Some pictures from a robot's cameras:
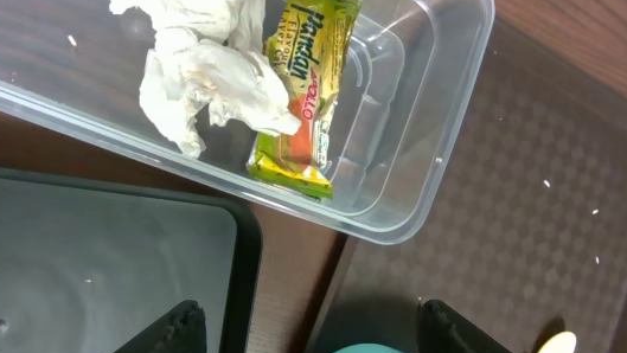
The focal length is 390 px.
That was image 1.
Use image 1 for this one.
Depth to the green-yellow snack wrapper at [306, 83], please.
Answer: Roughly 23.2 centimetres from the viewpoint.
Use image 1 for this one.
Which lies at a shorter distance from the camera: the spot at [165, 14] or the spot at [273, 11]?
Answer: Looks like the spot at [165, 14].
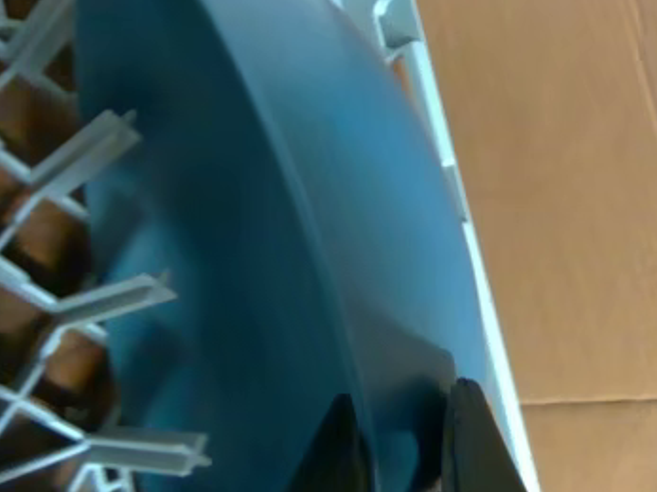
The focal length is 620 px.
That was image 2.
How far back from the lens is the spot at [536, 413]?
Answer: That's 38.8 centimetres.
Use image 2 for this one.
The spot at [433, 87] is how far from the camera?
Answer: It's 29.7 centimetres away.
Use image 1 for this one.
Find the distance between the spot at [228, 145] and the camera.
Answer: Looks like 24.0 centimetres.
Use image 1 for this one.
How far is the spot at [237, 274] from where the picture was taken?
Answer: It's about 24.8 centimetres away.
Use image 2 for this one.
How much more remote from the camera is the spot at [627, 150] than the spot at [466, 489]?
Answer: Looks like 25.8 centimetres.
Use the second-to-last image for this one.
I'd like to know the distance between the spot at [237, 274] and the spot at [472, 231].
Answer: My estimate is 18.1 centimetres.
